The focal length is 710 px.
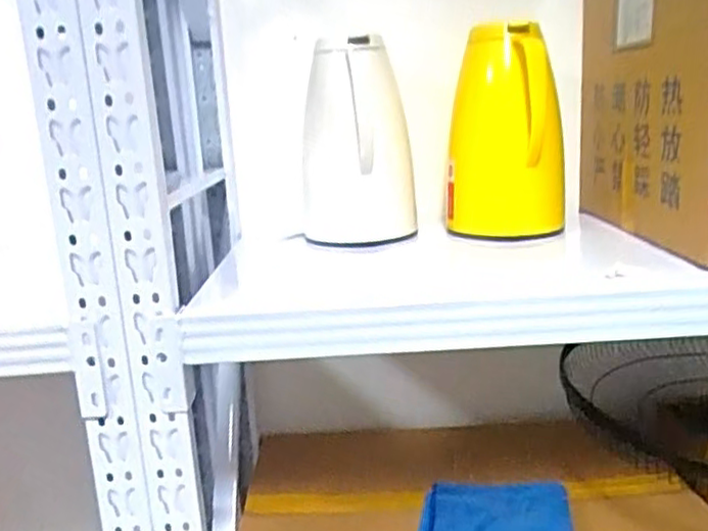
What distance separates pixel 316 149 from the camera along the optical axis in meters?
0.998

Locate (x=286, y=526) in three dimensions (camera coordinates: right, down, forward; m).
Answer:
(-0.084, 0.324, 0.875)

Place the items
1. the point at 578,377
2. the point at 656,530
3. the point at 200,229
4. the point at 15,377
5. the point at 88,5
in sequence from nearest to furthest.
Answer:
the point at 88,5 < the point at 15,377 < the point at 656,530 < the point at 578,377 < the point at 200,229

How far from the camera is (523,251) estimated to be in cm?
90.2

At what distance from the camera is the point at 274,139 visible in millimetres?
1074

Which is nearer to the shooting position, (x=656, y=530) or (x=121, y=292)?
(x=121, y=292)

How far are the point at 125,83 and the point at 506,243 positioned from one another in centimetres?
50.7

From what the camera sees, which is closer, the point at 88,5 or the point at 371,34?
the point at 88,5

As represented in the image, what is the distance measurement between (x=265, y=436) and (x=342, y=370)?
0.588ft

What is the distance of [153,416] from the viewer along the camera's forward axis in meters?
0.691

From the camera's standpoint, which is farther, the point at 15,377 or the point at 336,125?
the point at 336,125

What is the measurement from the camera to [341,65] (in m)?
0.901

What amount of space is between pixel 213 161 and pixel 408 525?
0.581 m

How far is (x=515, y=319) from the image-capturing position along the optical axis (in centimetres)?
65.1

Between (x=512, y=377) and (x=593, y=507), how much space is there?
8.48 inches

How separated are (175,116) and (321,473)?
613 millimetres

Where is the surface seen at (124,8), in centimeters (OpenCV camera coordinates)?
(-20.1, -22.4, 61.6)

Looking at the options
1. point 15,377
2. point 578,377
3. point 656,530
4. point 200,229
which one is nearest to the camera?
point 15,377

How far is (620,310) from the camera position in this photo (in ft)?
2.160

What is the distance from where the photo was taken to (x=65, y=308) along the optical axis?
0.664 metres

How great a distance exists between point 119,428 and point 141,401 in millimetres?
37

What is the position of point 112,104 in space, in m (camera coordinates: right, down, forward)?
(-0.216, -0.144, 0.632)

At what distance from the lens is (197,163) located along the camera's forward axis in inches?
41.32
